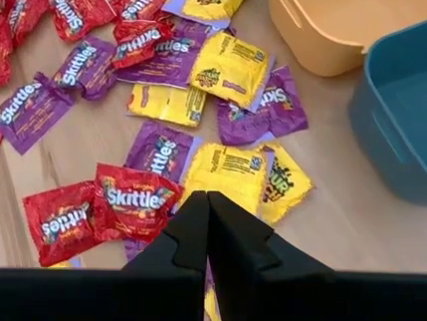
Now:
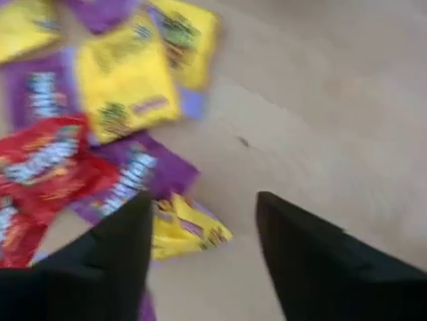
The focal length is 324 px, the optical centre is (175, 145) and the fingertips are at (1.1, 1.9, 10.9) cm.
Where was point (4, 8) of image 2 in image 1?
[174, 87]
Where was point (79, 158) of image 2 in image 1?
[158, 213]
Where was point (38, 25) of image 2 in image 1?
[188, 111]
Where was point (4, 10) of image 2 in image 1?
[173, 88]
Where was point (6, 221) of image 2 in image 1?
[74, 220]
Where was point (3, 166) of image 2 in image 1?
[108, 185]
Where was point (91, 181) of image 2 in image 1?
[152, 234]
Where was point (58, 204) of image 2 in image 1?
[118, 234]
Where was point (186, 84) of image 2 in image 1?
[264, 215]
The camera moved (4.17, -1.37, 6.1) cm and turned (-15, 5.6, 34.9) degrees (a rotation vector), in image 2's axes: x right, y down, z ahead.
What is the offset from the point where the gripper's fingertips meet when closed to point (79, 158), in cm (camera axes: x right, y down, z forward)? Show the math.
In image 1: (158, 213)
Lens distortion: small
Corrected for the turn = (158, 213) rotated by (15, -5.6, -34.9) degrees = (145, 139)
Parallax in x = 145 − 79 = 66 px
Pixels from centre = 145 − 175 = -30 px
Depth = (focal length × move right − pixels from centre × move ahead) ÷ parallax = (324 × 4.17 − (-30) × 6.1) ÷ 66 = (1351.08 − (-183)) ÷ 66 = 1534.08 ÷ 66 = 23.2 cm
Right of the camera = (x − centre x) × depth ÷ focal length = (79 − 175) × 23.2 ÷ 324 = -6.9 cm
Down from the camera = (y − centre y) × depth ÷ focal length = (158 − 145) × 23.2 ÷ 324 = 0.9 cm
From the fingertips = (right, down, depth) − fingertips = (-6.9, 0.9, 23.2) − (1.1, 1.9, 10.9) = (-8.0, -1.0, 12.3) cm
Between the fingers? no
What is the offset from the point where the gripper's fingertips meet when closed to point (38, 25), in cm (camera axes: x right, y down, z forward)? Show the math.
In image 1: (188, 111)
Lens distortion: small
Corrected for the turn = (188, 111) rotated by (15, -5.6, -34.9) degrees = (108, 34)
Parallax in x = 108 − 38 = 70 px
Pixels from centre = 108 − 175 = -67 px
Depth = (focal length × move right − pixels from centre × move ahead) ÷ parallax = (324 × 4.17 − (-67) × 6.1) ÷ 70 = (1351.08 − (-408.7)) ÷ 70 = 1759.78 ÷ 70 = 25.1 cm
Right of the camera = (x − centre x) × depth ÷ focal length = (38 − 175) × 25.1 ÷ 324 = -10.6 cm
Down from the camera = (y − centre y) × depth ÷ focal length = (25 − 145) × 25.1 ÷ 324 = -9.3 cm
From the fingertips = (right, down, depth) − fingertips = (-10.6, -9.3, 25.1) − (1.1, 1.9, 10.9) = (-11.7, -11.2, 14.2) cm
Between the fingers? no
